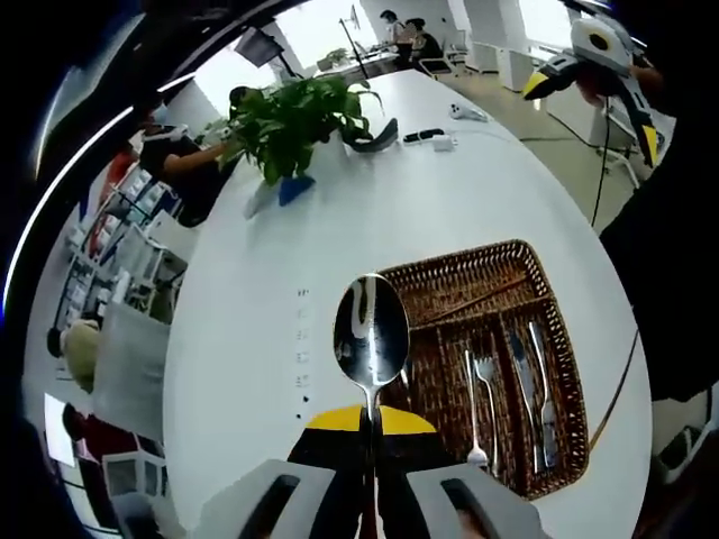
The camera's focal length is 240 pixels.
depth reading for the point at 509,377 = 26 cm.
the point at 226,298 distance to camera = 53 cm.
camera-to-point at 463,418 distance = 26 cm.
